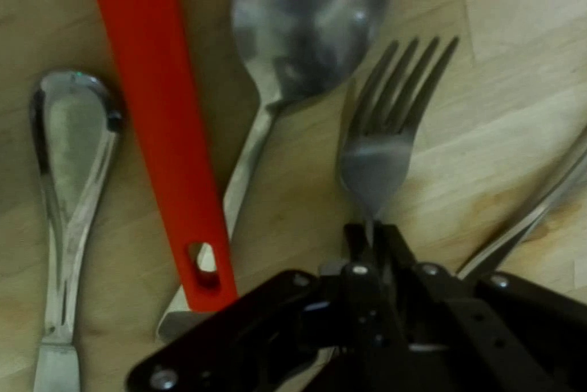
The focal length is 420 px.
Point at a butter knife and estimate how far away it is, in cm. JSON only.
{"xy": [56, 367], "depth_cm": 18.9}
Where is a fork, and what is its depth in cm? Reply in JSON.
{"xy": [379, 157], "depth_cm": 15.1}
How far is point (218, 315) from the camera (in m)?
0.105
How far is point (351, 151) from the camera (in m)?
0.149
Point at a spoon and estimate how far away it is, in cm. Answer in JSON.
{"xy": [312, 46], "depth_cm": 11.9}
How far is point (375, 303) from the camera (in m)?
0.103
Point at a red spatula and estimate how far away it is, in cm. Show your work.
Location: (163, 131)
Opposite edges: (144, 159), (207, 141)
Apparent span = √((207 - 144)² + (159 - 141)²) = 66 px
True span ≈ 2.0 cm
Distance from the camera = focal length · true span / apparent span = 420 · 2.0 / 66 = 12.7 cm
